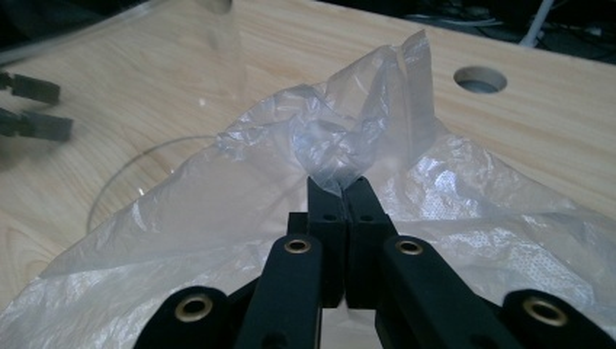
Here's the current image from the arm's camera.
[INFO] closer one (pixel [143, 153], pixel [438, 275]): pixel [438, 275]
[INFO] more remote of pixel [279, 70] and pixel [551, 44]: pixel [551, 44]
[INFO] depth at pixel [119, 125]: 322 mm
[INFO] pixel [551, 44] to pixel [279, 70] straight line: 1733 mm
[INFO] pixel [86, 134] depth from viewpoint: 319 mm
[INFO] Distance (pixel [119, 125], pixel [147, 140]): 46 mm
